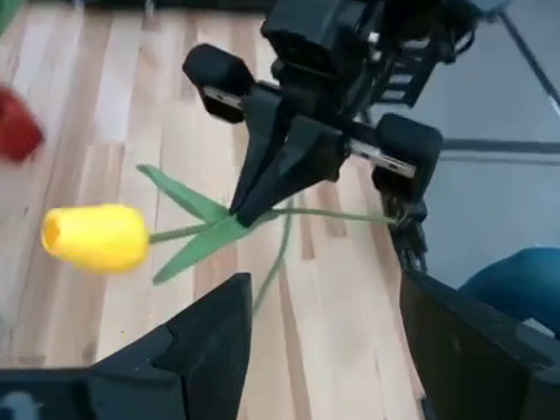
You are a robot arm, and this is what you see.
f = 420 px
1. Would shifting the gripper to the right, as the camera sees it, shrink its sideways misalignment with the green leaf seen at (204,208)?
no
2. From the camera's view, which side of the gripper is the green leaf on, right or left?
left
